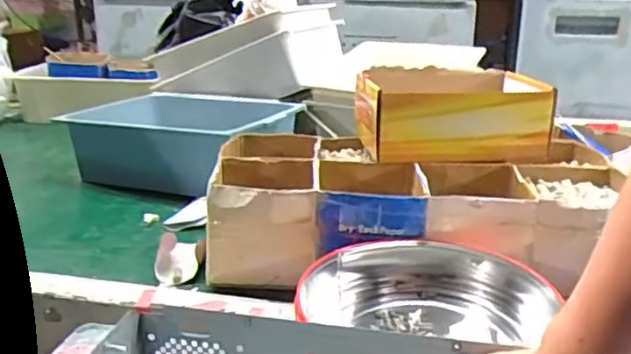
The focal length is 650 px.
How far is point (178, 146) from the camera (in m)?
1.110
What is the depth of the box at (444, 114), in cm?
89.2
